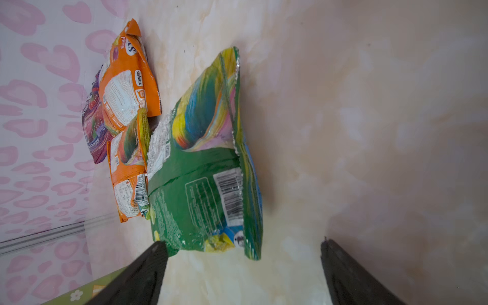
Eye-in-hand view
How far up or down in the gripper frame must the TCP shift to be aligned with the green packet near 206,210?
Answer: up: 6 mm
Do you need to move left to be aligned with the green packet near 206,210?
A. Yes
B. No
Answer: A
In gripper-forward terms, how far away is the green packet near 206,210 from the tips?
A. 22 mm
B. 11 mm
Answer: A
